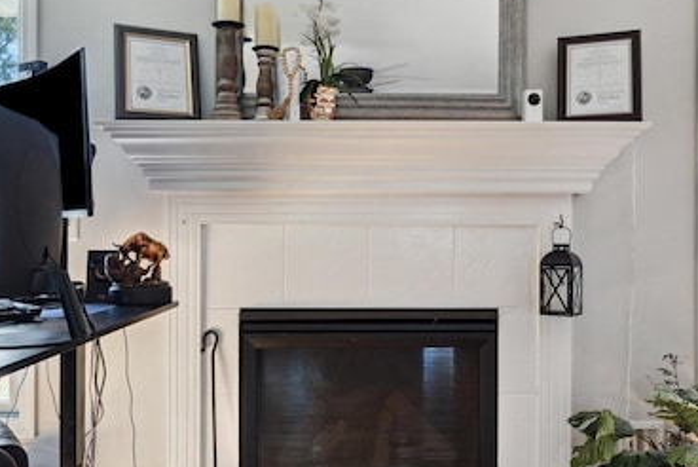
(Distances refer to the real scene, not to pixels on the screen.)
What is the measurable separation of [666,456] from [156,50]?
2.16 m

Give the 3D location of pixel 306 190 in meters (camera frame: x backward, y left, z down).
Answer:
(-2.30, 0.14, -0.15)

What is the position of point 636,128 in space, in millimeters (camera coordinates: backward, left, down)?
(-2079, -952, -348)

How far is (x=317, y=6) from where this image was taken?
2385 mm

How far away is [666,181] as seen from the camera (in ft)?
7.52

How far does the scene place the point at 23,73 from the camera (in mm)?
2366

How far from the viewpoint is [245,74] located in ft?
7.87

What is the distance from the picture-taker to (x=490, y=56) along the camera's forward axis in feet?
7.71

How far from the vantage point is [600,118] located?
2.25 m

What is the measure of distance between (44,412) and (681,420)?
2.19 metres

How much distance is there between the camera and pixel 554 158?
7.09ft

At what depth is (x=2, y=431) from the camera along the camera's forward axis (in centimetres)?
174

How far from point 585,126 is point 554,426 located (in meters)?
1.05

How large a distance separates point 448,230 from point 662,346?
90cm

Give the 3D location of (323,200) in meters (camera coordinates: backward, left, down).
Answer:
(-2.32, 0.09, -0.12)

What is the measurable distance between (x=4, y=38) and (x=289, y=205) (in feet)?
4.22

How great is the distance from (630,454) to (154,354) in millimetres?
1680

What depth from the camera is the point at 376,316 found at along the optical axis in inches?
91.4
